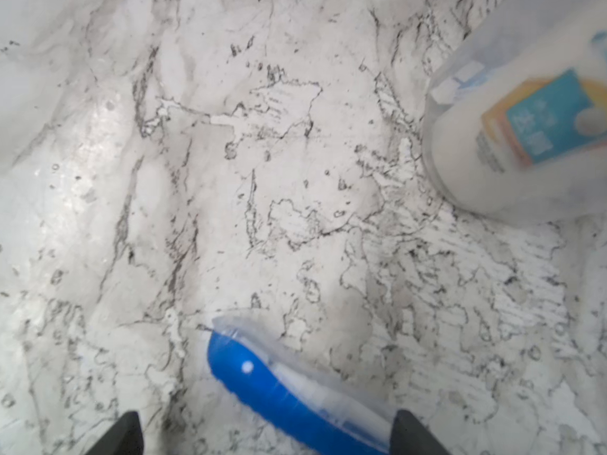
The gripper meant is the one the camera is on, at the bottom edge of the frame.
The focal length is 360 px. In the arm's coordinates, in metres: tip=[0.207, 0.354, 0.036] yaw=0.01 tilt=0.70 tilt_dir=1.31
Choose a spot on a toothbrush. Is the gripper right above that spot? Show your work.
Toothbrush: at (252, 381)
Where the gripper would land: (264, 423)
Offset right in the picture: about -0.004 m
Offset up in the picture: about 0.011 m
Picture right, in the arm's axes = (cos(yaw), sin(yaw)) = (cos(0.01), sin(0.01)) = (1.000, 0.010)
Picture up, in the arm's axes = (-sin(yaw), cos(yaw)) = (-0.010, 1.000)
Move = offset right * picture right + offset up * picture up = -0.004 * (1.000, 0.010) + 0.011 * (-0.010, 1.000) = (-0.004, 0.011) m
Goal = tip + move = (0.207, 0.354) + (-0.004, 0.011) = (0.203, 0.365) m
Length of the move = sqrt((-0.004)^2 + 0.011^2) = 0.012 m
Lined up (within 0.02 m)? 0.012 < 0.02, so yes
